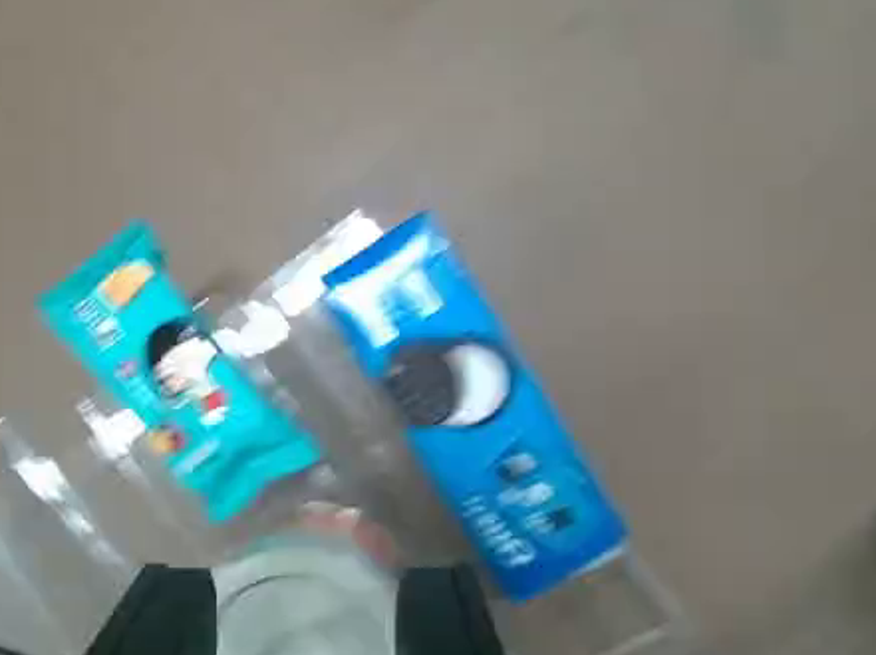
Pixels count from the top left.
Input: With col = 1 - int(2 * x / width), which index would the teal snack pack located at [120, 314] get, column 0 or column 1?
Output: Column 1.
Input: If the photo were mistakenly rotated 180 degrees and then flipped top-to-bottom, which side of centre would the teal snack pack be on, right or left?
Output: Right.
